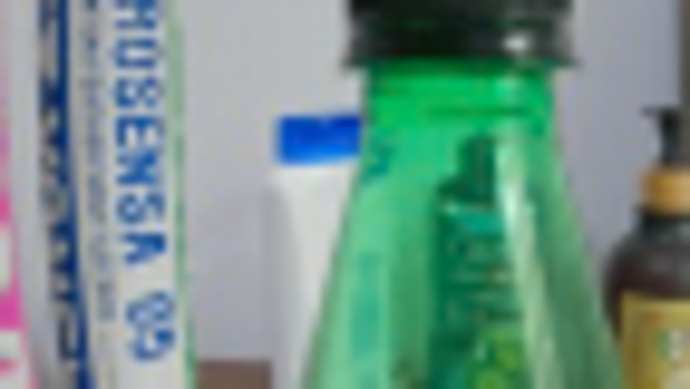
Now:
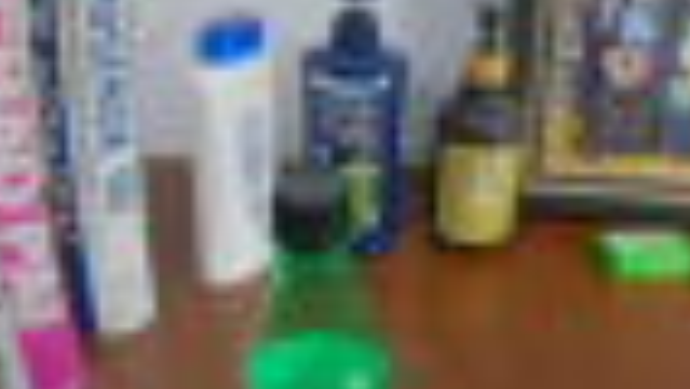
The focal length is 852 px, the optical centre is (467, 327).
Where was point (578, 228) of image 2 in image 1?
out of view
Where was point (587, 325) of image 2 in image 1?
out of view
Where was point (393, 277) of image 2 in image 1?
out of view
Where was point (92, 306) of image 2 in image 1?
out of view
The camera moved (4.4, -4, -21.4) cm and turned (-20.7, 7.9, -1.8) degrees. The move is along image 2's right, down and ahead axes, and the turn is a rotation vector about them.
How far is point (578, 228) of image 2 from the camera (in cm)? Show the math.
Match in image 1: out of view, so can't triangulate
Estimated depth ~ 78.7 cm
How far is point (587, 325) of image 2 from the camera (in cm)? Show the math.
Match in image 1: out of view, so can't triangulate
Estimated depth ~ 66.8 cm
